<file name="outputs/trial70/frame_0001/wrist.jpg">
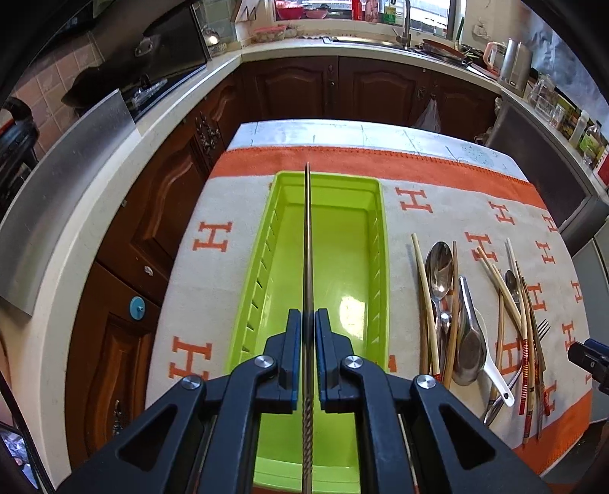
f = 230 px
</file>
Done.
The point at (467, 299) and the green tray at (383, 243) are 0.114 m apart.
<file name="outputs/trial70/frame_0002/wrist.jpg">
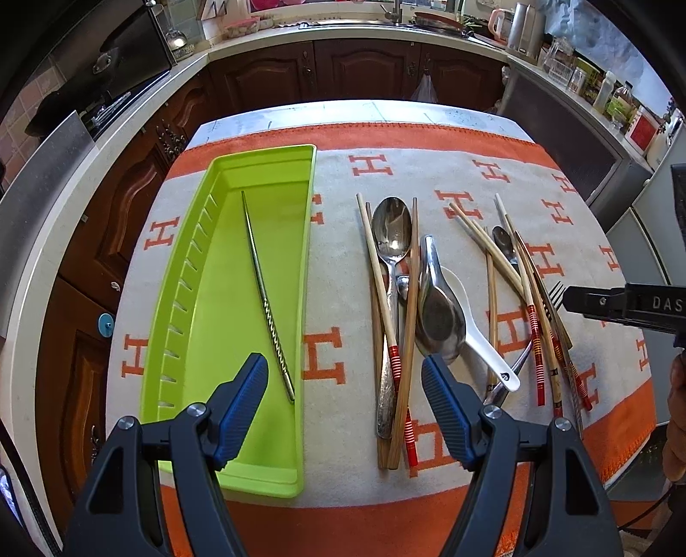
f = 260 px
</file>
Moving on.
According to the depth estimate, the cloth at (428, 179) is 0.282 m from the camera.
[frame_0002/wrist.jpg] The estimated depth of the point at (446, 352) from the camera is 0.187 m.
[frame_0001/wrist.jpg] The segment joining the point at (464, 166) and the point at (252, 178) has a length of 0.367 m.
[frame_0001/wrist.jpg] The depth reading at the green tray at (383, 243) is 0.203 m.
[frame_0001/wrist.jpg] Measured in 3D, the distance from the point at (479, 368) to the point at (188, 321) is 0.299 m.
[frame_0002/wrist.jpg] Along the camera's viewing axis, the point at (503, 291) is 0.216 m out.
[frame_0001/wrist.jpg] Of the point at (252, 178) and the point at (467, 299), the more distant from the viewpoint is the point at (252, 178).
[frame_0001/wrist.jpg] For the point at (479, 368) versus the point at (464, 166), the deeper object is the point at (464, 166).
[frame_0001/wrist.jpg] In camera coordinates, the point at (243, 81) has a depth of 0.674 m.
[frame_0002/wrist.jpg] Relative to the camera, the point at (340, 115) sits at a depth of 0.367 m.
